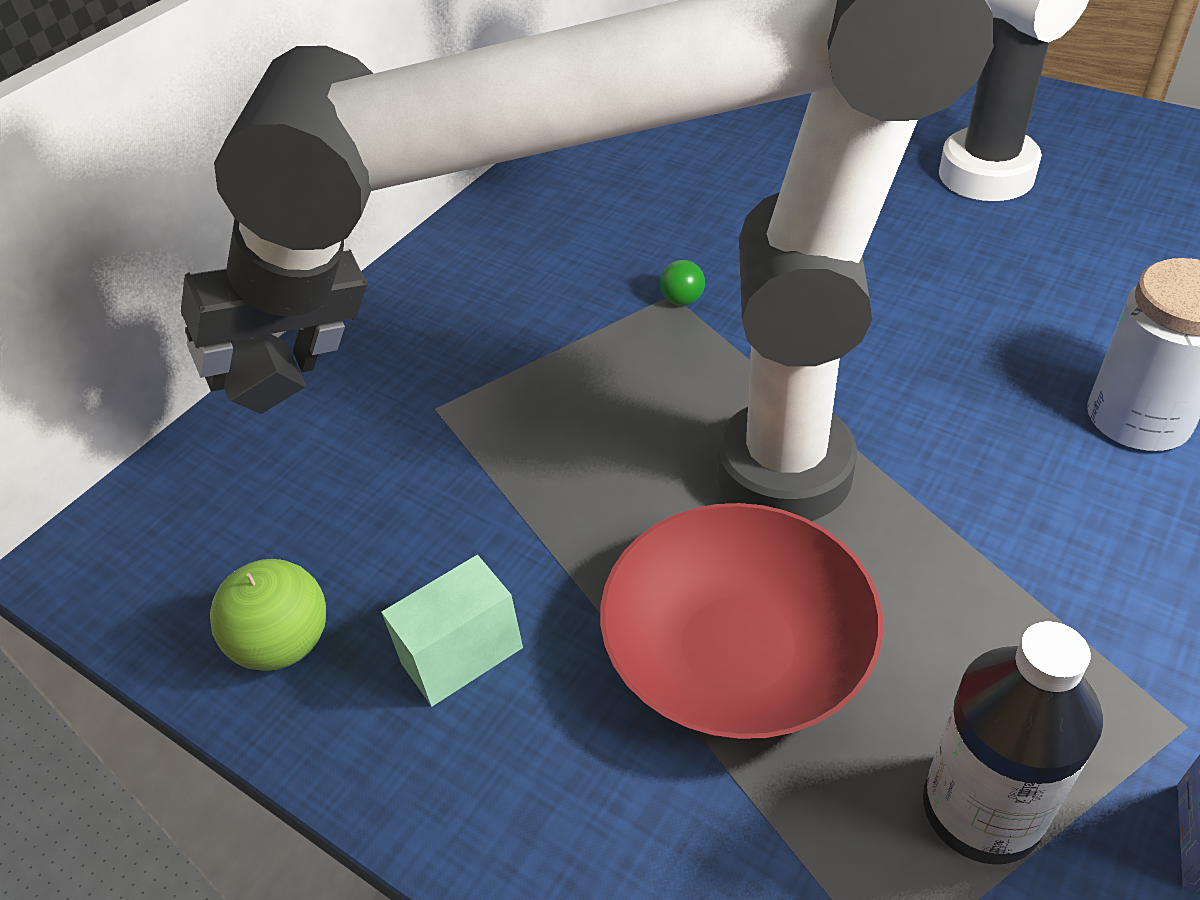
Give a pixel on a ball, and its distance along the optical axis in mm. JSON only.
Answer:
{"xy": [682, 282], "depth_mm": 904}

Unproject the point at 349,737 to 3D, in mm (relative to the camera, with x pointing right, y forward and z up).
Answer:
(-159, 663, -183)

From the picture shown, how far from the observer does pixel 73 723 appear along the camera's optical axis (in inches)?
35.68

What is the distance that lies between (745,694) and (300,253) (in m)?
0.38

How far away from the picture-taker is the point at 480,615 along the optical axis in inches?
25.51

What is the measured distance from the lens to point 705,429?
827 mm

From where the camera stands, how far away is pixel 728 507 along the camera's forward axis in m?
0.72

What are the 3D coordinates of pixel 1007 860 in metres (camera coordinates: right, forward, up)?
(0.226, 0.578, -0.228)

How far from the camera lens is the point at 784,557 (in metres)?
0.71

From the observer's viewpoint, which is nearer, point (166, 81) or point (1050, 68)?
point (166, 81)

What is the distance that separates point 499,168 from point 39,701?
1.31 m

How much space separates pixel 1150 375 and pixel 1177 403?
0.102ft

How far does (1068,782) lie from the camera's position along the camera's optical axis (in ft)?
1.69

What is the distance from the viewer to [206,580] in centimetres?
75.7

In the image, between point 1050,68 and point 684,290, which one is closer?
point 684,290

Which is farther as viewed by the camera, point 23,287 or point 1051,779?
point 23,287

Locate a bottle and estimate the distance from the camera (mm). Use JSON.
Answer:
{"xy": [1013, 745], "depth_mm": 499}

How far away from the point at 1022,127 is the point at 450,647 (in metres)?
0.72

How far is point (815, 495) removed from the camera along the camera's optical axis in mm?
732
